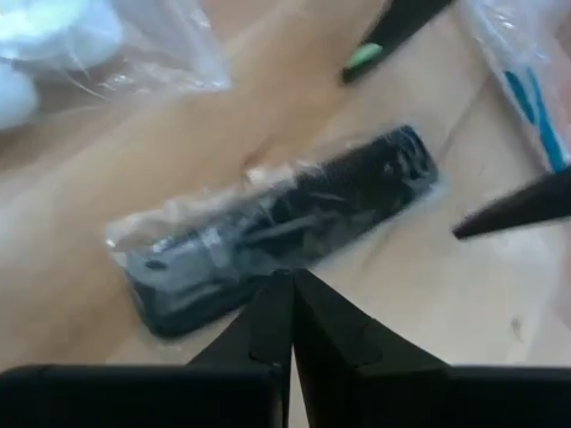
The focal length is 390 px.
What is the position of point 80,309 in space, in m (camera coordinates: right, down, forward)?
(-0.051, 0.024, 0.092)

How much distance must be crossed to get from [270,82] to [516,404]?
0.393ft

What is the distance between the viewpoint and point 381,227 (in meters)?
0.146

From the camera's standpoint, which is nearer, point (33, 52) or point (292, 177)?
point (33, 52)

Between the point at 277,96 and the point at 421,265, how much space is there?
0.275ft

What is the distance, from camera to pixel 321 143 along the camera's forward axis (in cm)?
14.0

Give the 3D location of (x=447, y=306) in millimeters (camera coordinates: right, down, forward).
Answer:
(63, 36, 154)

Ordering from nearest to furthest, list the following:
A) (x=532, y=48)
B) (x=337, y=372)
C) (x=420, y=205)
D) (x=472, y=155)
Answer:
(x=337, y=372)
(x=420, y=205)
(x=472, y=155)
(x=532, y=48)

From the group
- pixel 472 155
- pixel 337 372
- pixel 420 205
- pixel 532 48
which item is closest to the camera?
pixel 337 372

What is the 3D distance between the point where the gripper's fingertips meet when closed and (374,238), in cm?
4.6

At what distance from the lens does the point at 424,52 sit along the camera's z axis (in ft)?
0.590

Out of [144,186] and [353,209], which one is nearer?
[144,186]

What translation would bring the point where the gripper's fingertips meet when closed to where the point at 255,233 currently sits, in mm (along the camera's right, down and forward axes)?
(-12, -14, 8)

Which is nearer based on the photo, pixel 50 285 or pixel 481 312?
pixel 50 285

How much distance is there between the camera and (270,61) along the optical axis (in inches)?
5.37

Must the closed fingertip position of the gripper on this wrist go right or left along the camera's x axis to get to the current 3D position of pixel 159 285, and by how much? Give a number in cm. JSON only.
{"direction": "left", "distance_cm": 3.7}

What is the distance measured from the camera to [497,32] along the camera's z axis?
208mm

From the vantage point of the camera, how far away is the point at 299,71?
141 mm

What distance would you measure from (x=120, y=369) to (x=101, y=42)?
3.53 inches

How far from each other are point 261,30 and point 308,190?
6.0 centimetres

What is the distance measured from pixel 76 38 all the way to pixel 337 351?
91 mm

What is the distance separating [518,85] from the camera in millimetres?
201

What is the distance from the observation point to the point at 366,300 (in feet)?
0.444

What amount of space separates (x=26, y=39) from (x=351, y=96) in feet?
0.357

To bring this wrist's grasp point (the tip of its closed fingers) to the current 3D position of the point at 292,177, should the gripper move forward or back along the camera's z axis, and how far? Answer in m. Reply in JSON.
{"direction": "forward", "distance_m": 0.020}

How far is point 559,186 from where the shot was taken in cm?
12.7

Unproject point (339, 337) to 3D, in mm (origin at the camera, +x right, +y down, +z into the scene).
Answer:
(9, 21, 67)
